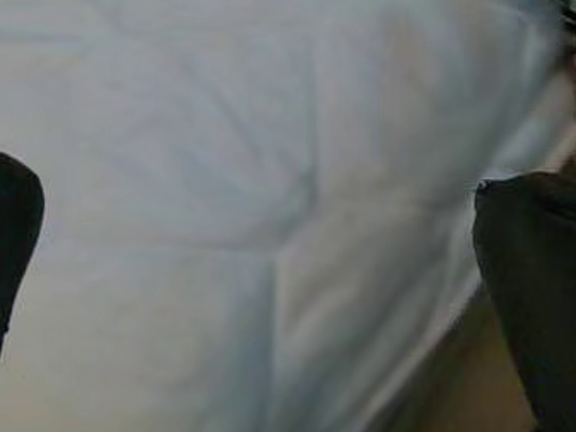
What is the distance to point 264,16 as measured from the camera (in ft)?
1.087

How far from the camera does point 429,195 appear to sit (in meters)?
0.352

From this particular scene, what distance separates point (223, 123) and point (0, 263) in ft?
0.769

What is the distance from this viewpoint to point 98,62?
322mm

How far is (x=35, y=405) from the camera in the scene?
0.875 ft

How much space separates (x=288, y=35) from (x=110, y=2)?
0.300ft

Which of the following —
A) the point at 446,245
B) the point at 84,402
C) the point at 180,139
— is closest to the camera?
the point at 84,402

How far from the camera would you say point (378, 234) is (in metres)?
0.337

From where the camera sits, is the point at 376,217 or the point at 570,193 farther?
the point at 376,217

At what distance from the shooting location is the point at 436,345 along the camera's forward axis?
388 mm

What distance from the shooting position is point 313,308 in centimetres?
31.5

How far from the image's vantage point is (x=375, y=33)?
336 millimetres

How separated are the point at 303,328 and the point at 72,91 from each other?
150mm

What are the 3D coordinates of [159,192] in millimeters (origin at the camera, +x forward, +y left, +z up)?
(299, 55, 10)

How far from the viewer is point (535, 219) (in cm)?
9.2

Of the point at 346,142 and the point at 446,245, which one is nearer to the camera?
the point at 346,142

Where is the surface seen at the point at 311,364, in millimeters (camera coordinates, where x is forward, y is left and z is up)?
(312, -9, -63)

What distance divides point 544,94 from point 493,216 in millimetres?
315

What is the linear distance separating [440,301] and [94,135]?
19.5 cm

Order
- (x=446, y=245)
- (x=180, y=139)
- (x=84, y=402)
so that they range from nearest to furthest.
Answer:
(x=84, y=402) < (x=180, y=139) < (x=446, y=245)

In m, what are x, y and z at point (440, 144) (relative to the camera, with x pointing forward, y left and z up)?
(0.352, -0.073, 0.035)

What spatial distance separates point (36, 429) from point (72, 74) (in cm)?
15.8

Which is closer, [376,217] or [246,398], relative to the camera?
[246,398]
